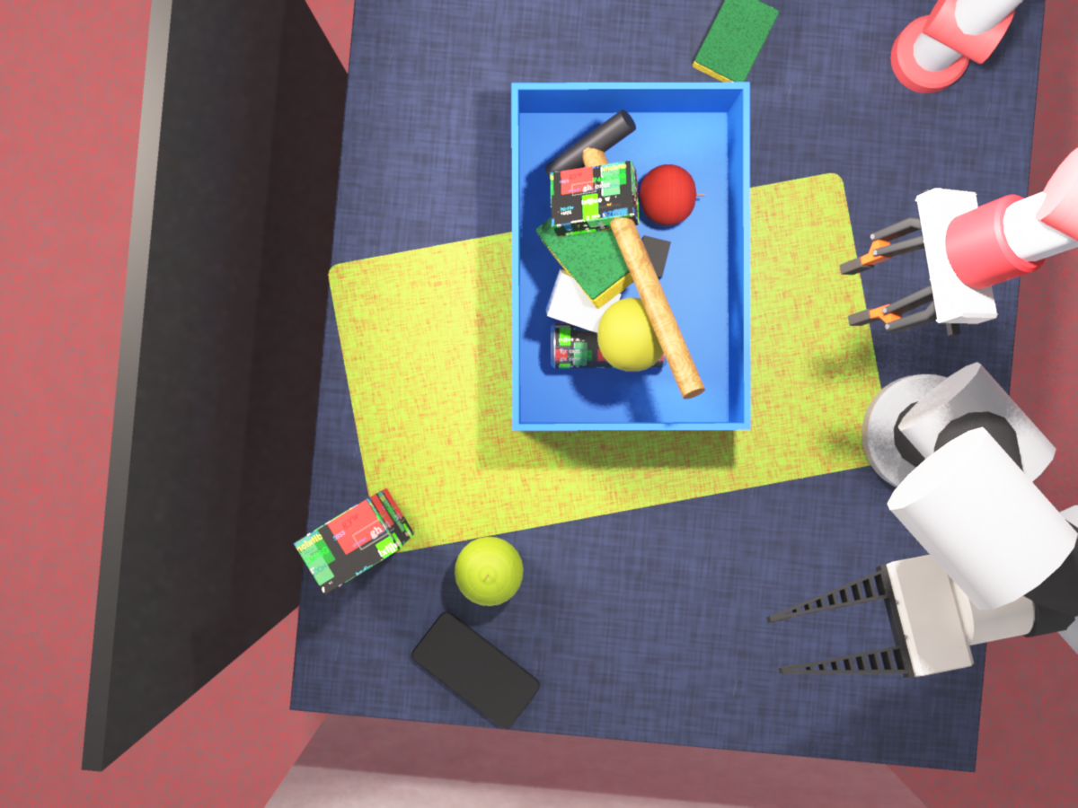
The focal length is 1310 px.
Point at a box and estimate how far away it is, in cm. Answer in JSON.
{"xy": [593, 197], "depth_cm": 141.9}
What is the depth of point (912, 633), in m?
1.252
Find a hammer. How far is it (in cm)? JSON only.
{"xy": [636, 252], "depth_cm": 139.3}
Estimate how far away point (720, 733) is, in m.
1.550
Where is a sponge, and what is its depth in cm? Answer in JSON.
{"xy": [736, 39], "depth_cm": 152.2}
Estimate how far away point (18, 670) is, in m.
2.408
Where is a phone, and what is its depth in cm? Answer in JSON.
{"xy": [475, 670], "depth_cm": 154.2}
